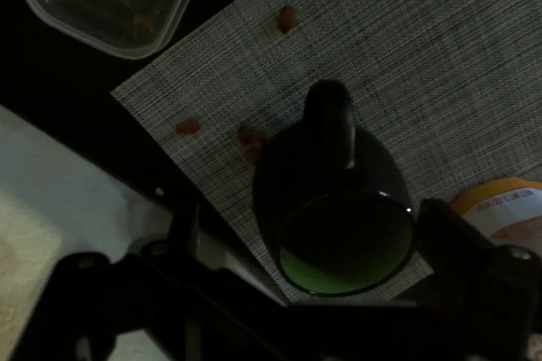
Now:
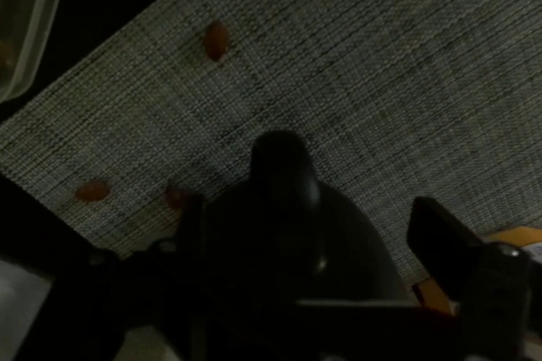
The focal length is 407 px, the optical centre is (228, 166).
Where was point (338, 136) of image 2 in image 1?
[368, 94]
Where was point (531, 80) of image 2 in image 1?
[519, 56]
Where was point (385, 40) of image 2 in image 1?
[407, 22]
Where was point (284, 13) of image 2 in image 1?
[335, 0]
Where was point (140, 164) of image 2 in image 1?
[223, 109]
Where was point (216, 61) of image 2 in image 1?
[284, 34]
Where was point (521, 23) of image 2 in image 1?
[510, 12]
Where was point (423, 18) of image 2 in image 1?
[435, 7]
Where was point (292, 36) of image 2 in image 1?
[339, 17]
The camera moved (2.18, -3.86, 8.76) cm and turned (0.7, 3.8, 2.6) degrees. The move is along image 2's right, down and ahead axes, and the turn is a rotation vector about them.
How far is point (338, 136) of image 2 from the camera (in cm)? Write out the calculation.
Same point in image 1: (368, 94)
Lens distortion: small
With the camera's turn undone = (368, 94) rotated by (-0.7, -3.8, -2.6) degrees = (335, 95)
Disparity in y = 95 - 136 = -41 px
Pixels from centre = 95 - 166 = -71 px
Depth = (focal length · move down - pixels from centre · move ahead) / disparity = (407 · (-3.86) - (-71) · 8.76) / (-41) = (-1571.02 - (-621.96)) / (-41) = -949.06 / (-41) = 23.1 cm
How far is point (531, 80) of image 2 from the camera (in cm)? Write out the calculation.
Same point in image 1: (519, 56)
Lens distortion: small
With the camera's turn undone = (519, 56) rotated by (-0.7, -3.8, -2.6) degrees = (474, 54)
Disparity in x = 474 - 531 = -57 px
Pixels from centre = 474 - 228 = 246 px
Depth = (focal length · move right - pixels from centre · move ahead) / disparity = (407 · 2.18 - 246 · 8.76) / (-57) = (887.26 - 2154.96) / (-57) = -1267.7 / (-57) = 22.2 cm
